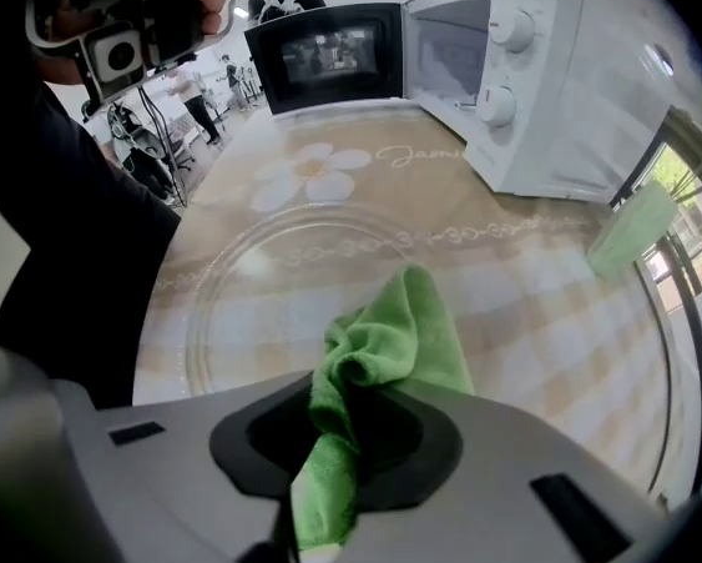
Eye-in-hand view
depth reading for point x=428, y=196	7.6 in
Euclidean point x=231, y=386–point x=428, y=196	10.4 in
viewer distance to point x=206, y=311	6.0 in
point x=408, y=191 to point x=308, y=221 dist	4.7 in
